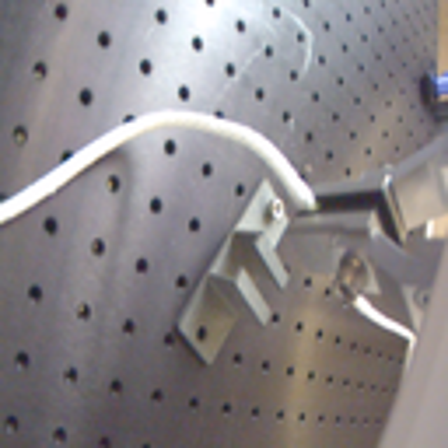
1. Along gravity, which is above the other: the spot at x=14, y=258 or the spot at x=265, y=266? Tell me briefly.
Of the spot at x=14, y=258 and the spot at x=265, y=266, the spot at x=265, y=266 is higher.
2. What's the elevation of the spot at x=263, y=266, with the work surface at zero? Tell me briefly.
Measured up from the work surface, the spot at x=263, y=266 is at 0.9 inches.
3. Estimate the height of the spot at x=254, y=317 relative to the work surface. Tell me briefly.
Relative to the work surface, the height of the spot at x=254, y=317 is 1.0 inches.
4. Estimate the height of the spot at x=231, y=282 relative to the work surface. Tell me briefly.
The spot at x=231, y=282 is 1.0 inches above the work surface.
